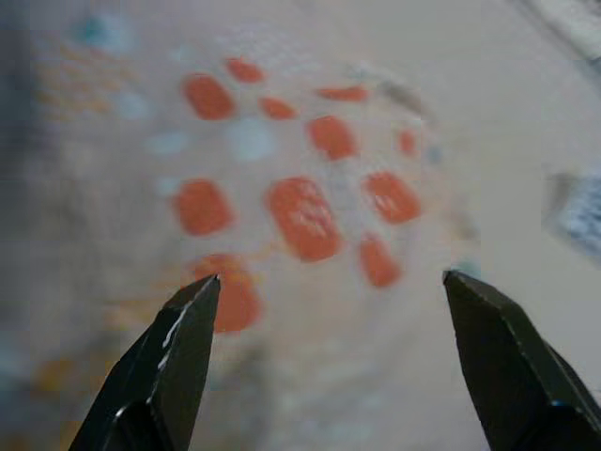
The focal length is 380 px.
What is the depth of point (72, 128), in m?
0.200
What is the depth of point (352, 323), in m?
0.179
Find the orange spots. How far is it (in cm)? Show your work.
Location: (300, 215)
Opposite edges: (284, 179), (324, 258)
Span in pixels = sqrt((324 - 284)**2 + (258 - 179)**2) = 89 px
Real span ~ 4.5 cm
Depth = focal length * real span / span in pixels = 380 * 4.5 / 89 = 19.2 cm
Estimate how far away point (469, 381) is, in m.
0.093
